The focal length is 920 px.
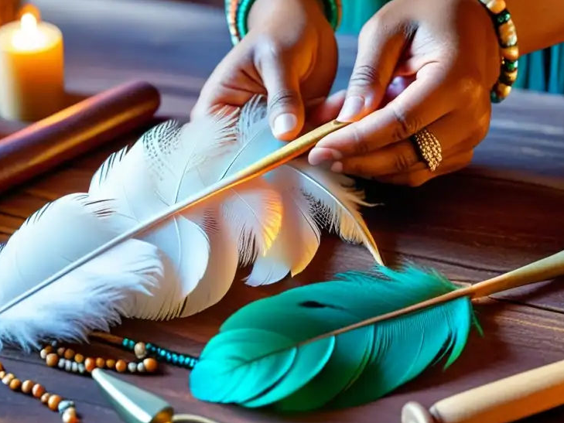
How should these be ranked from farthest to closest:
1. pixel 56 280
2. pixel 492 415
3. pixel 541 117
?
pixel 541 117 → pixel 56 280 → pixel 492 415

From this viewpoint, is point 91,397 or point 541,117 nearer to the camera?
point 91,397

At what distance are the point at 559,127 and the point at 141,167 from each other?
0.49 metres

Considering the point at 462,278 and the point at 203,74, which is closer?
the point at 462,278

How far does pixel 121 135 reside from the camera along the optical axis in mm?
1022

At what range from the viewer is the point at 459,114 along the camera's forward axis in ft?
2.91

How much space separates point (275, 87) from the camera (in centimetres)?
90

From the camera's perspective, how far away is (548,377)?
66 centimetres

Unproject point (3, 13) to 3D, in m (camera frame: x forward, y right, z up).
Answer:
(1.12, -0.34, 0.24)

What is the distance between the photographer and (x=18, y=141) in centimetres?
95

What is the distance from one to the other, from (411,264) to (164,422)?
11.2 inches

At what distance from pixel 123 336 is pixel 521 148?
0.50 meters

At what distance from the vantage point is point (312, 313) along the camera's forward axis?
737 millimetres

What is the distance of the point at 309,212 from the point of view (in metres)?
0.86

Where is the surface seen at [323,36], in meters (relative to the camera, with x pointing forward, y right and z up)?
(1.00, 0.04, 0.19)

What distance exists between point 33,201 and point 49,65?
0.21 metres

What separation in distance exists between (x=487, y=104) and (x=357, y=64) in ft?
0.45

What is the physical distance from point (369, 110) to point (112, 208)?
256mm

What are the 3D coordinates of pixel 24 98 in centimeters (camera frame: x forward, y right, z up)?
(107, -30, 13)

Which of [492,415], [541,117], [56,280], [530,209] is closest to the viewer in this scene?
[492,415]

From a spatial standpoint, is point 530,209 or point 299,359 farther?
point 530,209

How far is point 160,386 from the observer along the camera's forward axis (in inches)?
27.6

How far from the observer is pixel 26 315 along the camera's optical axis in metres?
0.74
